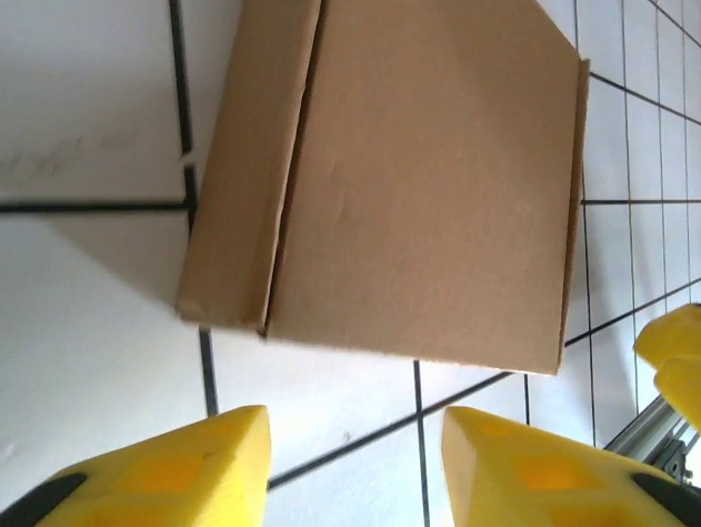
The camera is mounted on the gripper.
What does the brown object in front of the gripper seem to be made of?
It seems to be made of cardboard.
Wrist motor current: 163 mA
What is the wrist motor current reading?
The wrist motor current is 163 mA.
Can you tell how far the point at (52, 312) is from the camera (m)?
0.115
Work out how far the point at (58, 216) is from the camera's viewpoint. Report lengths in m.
0.116
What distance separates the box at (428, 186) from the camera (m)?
0.133
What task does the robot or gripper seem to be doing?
It seems to be reaching toward a cardboard box, perhaps to handle one of its flaps.
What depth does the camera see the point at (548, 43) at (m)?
0.185
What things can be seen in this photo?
Cardboard, white tiles, yellow gripper fingers, metal bar
